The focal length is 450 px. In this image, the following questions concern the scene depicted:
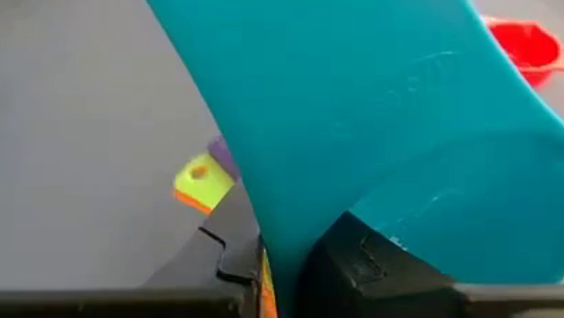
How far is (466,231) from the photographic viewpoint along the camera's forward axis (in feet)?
0.321

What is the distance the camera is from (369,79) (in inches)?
3.19

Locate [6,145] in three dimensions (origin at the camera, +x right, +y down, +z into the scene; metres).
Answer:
(-0.195, -0.009, 0.299)

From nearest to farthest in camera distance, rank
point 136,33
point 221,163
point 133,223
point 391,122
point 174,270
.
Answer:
point 174,270, point 391,122, point 221,163, point 133,223, point 136,33

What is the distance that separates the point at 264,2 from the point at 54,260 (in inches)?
9.51

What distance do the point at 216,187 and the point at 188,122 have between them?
110mm

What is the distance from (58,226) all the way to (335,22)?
251 millimetres

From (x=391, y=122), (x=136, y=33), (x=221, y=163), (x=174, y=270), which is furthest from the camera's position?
(x=136, y=33)

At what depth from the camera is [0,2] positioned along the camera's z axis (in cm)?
39.5

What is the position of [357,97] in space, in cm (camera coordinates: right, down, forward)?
(1.3, -1.1, 8.1)

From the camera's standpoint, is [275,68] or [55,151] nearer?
[275,68]

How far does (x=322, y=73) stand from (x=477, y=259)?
5.4 cm

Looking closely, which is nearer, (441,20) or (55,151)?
(441,20)

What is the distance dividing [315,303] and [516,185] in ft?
0.166

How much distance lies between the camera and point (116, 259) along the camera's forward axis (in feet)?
0.856

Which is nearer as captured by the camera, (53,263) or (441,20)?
(441,20)

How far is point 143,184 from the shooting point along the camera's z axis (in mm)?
292

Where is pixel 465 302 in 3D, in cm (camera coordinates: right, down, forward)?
(1.4, 1.1, 3.7)

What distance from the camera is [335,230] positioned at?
7.8 centimetres

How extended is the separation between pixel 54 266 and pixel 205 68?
23.1cm

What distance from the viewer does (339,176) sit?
3.33 inches

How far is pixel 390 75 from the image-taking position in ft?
0.268

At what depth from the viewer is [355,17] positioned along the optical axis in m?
0.077
